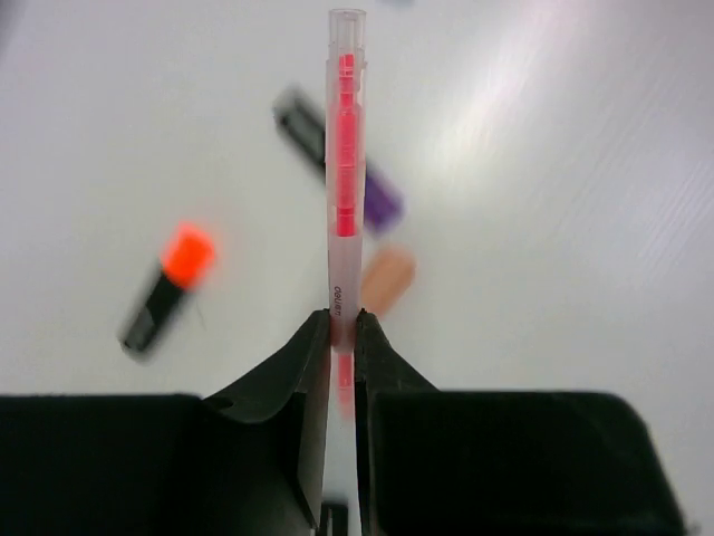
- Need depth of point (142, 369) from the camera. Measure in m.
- 0.345 m.
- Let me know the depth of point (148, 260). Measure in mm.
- 336 mm.
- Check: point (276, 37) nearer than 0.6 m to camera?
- Yep.
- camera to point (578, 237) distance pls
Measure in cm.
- 29.4 cm.
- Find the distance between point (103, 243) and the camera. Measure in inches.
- 13.4 in.
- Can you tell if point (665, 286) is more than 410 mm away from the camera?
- Nope.
